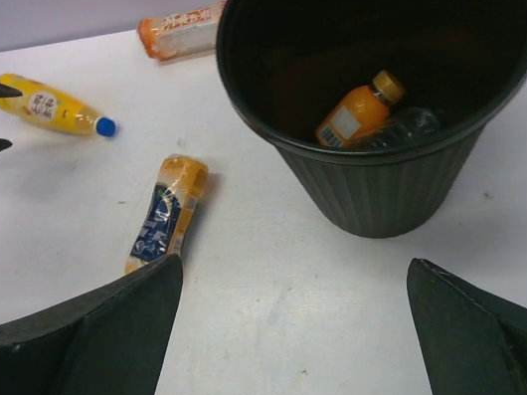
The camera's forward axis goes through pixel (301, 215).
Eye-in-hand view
Query: Tell me where the small orange bottle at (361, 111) is, measured from the fingertips: x, y, z in cm, camera axes x forward, y left, z up.
Result: (31.9, -7.5, 14.3)
